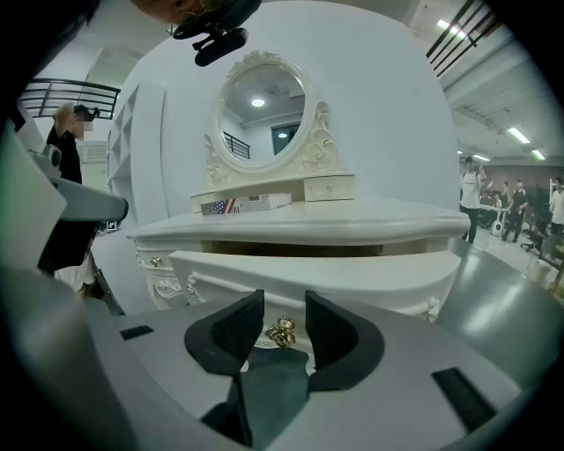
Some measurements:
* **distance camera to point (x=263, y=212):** 266 mm
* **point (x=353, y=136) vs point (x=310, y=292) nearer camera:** point (x=310, y=292)
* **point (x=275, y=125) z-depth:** 544 mm
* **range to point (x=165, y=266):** 310 mm
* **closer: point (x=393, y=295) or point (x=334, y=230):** point (x=393, y=295)
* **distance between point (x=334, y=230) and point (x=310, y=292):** 72 mm
